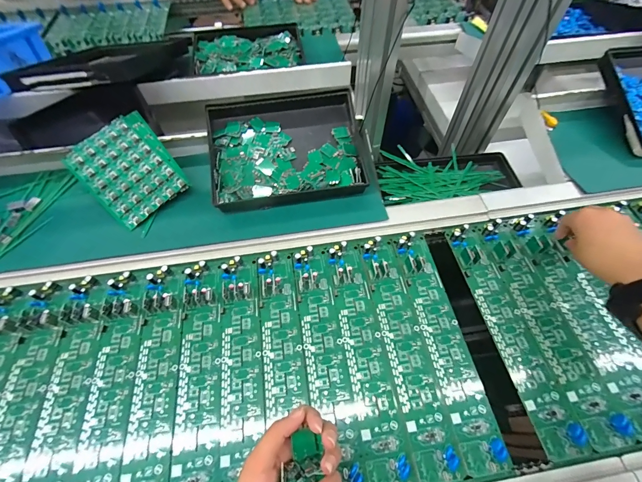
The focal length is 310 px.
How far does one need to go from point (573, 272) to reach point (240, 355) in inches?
17.49

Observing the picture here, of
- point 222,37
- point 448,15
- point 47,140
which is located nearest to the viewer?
point 47,140

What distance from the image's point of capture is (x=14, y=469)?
307 mm

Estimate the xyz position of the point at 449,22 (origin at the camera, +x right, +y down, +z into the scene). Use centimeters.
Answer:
(31.9, -54.2, 76.8)

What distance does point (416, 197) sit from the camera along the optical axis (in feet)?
1.899

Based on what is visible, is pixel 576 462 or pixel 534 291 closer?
pixel 576 462

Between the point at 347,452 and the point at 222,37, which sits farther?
the point at 222,37

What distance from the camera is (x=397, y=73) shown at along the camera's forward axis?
3.310 feet

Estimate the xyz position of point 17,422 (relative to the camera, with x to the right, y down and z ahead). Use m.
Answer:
(-0.321, 0.192, 0.328)

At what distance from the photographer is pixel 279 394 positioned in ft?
1.116

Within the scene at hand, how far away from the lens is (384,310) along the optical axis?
390mm

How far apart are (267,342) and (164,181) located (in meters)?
0.286

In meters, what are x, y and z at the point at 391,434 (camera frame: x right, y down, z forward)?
(0.073, 0.200, 0.320)

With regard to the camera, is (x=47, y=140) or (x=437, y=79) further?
(x=437, y=79)

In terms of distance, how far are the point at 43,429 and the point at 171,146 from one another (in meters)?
0.393

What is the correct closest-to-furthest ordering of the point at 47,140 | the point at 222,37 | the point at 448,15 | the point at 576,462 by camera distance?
the point at 576,462, the point at 47,140, the point at 222,37, the point at 448,15

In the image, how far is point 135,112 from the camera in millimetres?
488

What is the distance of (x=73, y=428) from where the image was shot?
32.4 cm

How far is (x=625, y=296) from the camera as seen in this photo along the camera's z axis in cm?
29.5

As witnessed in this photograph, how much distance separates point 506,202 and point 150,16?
96.1 cm

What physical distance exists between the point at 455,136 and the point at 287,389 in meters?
0.649

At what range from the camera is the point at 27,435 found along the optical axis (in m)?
0.320

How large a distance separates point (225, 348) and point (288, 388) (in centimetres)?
8.9
